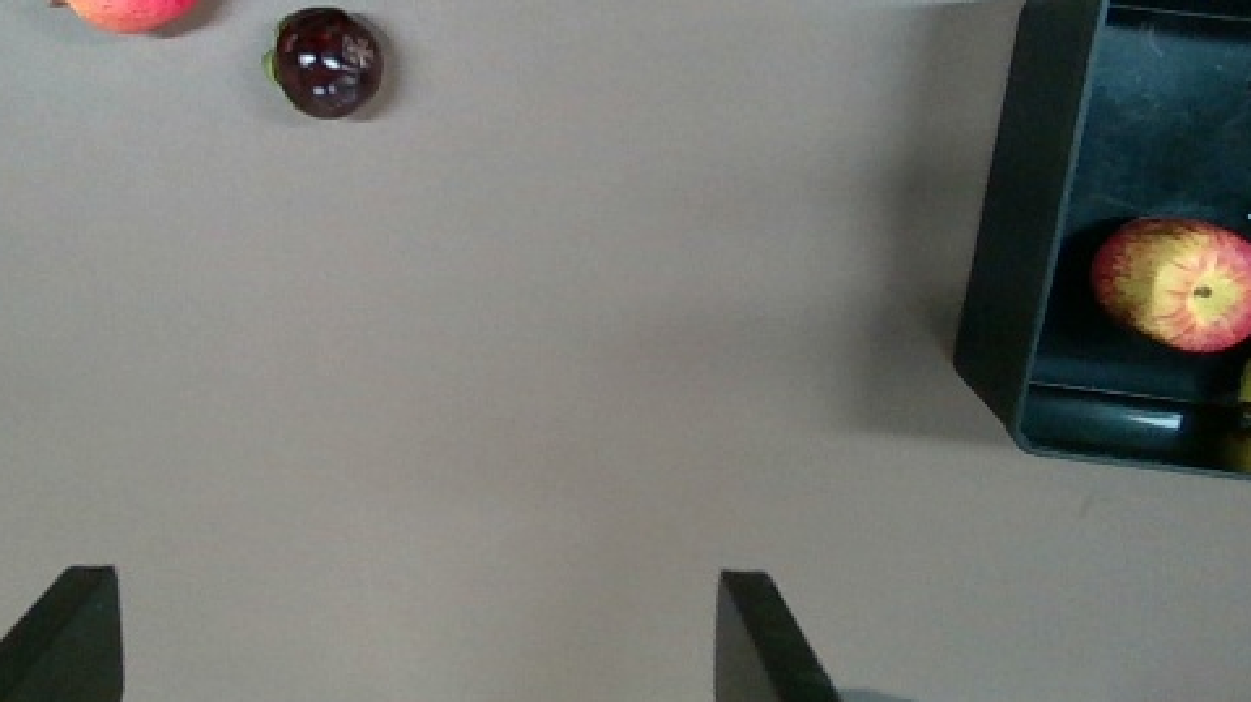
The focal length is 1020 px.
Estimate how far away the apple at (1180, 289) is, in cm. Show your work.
True size ≈ 6.6 cm
Edge pixels: (1162, 343), (1203, 222)
Size in pixels = √((1203 − 1162)² + (343 − 222)²) = 128 px
Distance from the camera = focal length × true size ÷ size in pixels = 1020 × 6.6 ÷ 128 = 52.6 cm
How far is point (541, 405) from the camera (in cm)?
61.9
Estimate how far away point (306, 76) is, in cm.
54.0
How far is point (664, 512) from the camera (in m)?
0.626
